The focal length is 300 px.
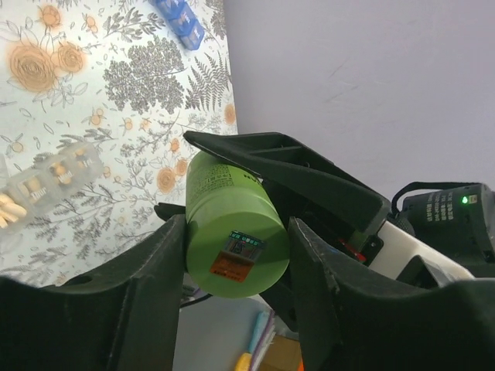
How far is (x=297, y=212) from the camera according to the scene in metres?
0.21

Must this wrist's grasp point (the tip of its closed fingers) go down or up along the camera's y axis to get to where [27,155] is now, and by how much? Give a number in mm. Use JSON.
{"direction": "up", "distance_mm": 49}

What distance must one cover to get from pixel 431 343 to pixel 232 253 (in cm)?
9.9

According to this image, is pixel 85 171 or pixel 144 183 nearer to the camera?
pixel 85 171

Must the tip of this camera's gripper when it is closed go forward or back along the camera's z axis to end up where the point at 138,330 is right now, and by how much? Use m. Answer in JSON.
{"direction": "back", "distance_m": 0.071}

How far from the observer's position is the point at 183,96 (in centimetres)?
47.7

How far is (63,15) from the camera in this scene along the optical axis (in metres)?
0.30

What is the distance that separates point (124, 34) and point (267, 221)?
0.35 meters

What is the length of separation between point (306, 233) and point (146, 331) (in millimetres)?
68

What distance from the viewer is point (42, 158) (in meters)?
0.30

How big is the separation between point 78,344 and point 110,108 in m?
0.35

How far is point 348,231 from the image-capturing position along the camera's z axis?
187 millimetres

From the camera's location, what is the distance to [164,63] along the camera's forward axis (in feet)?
1.43

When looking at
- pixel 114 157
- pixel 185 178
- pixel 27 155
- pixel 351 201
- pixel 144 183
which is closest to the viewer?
pixel 351 201

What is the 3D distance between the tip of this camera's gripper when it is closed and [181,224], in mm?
29

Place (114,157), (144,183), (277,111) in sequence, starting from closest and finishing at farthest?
1. (114,157)
2. (144,183)
3. (277,111)

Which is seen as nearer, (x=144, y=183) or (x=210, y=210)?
(x=210, y=210)

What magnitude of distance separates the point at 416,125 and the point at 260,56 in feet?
1.02

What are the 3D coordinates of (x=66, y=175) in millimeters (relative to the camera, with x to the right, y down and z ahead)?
(-173, -13, 297)

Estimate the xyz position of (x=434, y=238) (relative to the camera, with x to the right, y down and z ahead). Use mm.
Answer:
(136, 35, 212)

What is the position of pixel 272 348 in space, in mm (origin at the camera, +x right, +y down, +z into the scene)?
(227, 1161, 2188)

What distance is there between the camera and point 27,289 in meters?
0.04

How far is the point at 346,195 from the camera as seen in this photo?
16.7cm

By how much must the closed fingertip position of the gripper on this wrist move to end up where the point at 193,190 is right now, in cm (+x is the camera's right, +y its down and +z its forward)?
(-2.5, -1.7, 1.7)

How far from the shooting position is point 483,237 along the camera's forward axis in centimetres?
19.2

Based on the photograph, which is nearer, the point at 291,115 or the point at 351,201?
the point at 351,201

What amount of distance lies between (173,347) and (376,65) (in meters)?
0.54
